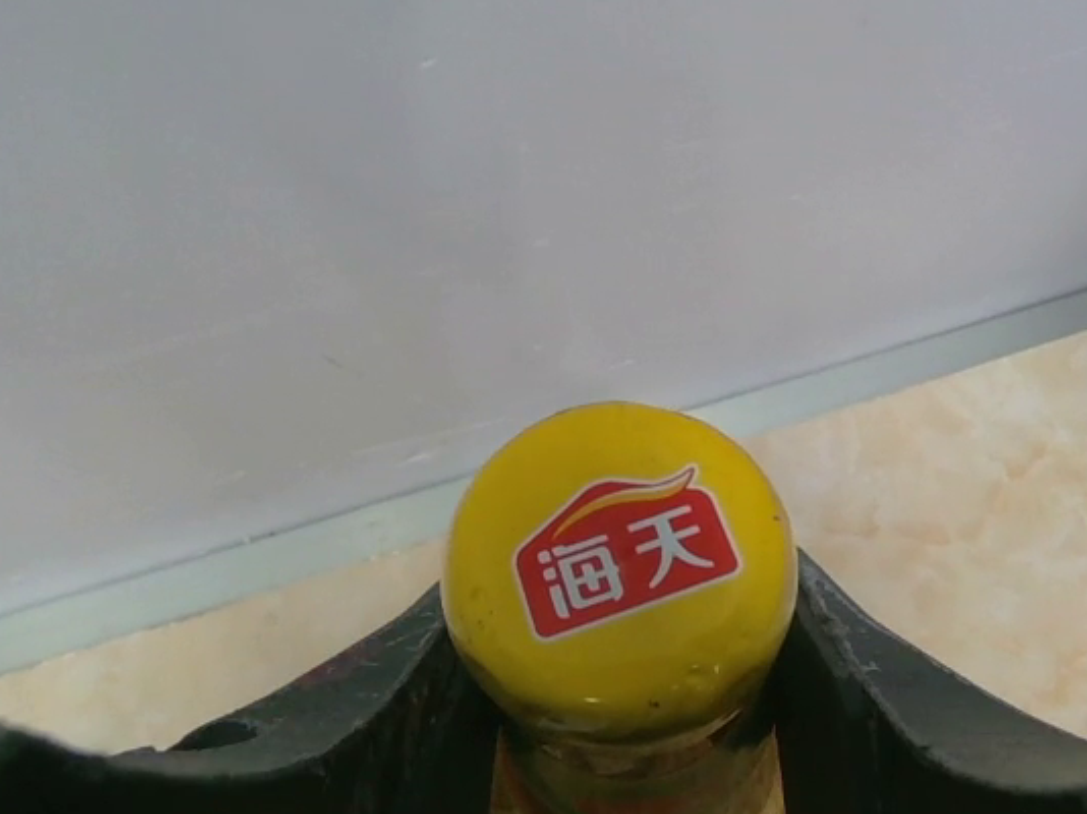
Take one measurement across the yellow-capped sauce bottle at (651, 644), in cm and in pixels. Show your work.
Real size ≈ 3.5 cm
Endpoints: (446, 622), (772, 658)
Apparent size = √((772 − 446)² + (658 − 622)²) = 328 px
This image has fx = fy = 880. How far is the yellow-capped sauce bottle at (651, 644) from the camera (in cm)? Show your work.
Depth = focal length × real size / apparent size = 880 × 3.5 / 328 = 9.4 cm
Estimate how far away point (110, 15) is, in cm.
14.9
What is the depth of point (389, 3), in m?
0.165
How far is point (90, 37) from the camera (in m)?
0.152
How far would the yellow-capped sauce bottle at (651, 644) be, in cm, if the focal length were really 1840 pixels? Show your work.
Depth = focal length × real size / apparent size = 1840 × 3.5 / 328 = 19.6 cm
